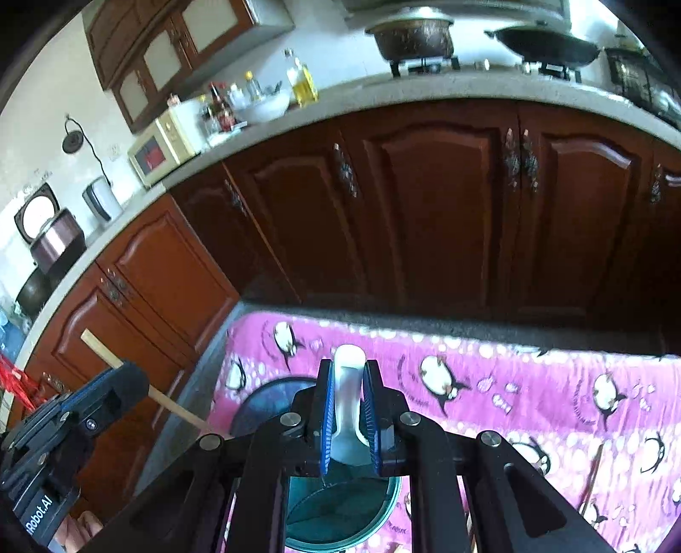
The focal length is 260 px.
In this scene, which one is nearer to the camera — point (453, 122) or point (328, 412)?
point (328, 412)

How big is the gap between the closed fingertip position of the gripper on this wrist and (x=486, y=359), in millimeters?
167

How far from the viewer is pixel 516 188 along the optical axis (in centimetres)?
45.8

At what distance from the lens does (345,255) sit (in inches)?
32.50

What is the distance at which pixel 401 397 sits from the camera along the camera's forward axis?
9.8cm

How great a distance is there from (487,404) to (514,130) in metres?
0.517

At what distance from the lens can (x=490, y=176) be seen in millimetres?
468

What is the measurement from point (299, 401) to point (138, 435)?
3.959 ft

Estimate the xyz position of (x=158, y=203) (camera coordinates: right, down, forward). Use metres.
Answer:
(-0.742, -0.401, 0.809)

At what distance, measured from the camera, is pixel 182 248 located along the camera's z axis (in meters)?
0.952

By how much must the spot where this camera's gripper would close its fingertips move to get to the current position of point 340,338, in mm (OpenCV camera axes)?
(-4, 4, 170)

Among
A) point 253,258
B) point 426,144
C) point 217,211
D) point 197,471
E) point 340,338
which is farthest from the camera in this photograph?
point 253,258

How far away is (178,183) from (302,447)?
1066mm

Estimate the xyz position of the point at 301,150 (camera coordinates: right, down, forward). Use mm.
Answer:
(-107, -387, 583)

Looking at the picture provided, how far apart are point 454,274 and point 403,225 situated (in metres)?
0.214

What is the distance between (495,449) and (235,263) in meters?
1.156

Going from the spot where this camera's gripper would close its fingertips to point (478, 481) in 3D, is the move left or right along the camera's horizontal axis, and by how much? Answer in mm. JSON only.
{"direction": "right", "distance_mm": 39}

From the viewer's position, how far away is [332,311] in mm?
1094

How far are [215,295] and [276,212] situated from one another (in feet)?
1.949

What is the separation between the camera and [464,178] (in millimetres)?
500

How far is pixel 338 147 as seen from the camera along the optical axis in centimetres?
54.8

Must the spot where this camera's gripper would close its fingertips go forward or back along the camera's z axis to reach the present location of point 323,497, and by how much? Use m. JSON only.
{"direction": "forward", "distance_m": 0.023}

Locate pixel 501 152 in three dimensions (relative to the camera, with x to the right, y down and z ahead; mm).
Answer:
(334, -318, 414)

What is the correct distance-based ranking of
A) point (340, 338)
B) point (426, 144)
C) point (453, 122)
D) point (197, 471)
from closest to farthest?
1. point (197, 471)
2. point (340, 338)
3. point (453, 122)
4. point (426, 144)

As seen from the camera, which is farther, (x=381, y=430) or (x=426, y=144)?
(x=426, y=144)

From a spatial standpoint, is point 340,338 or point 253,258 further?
point 253,258

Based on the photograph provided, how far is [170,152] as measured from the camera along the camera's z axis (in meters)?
0.872
